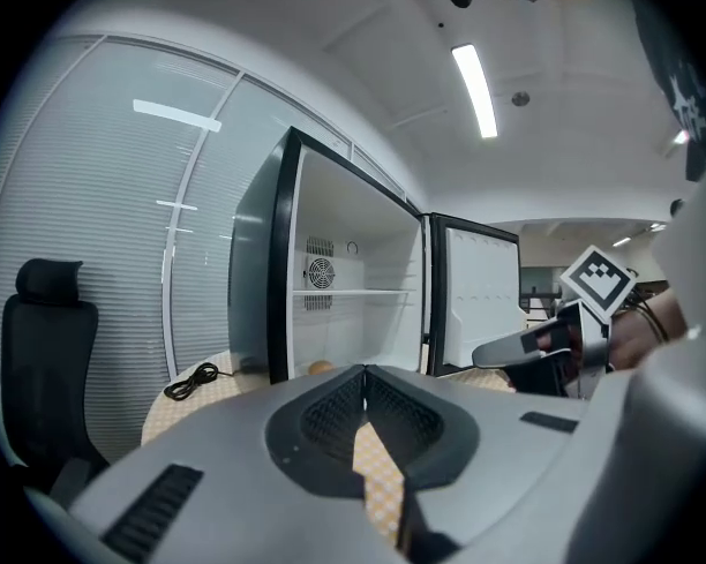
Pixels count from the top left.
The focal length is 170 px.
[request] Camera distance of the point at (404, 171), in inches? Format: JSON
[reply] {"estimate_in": 87.2}
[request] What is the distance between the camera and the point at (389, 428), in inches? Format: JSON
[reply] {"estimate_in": 3.1}
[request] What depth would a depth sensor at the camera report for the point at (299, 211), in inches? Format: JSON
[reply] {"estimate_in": 14.1}
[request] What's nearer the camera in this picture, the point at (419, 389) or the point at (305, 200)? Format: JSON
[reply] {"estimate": "point at (419, 389)"}
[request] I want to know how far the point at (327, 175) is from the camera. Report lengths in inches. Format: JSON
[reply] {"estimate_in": 10.2}
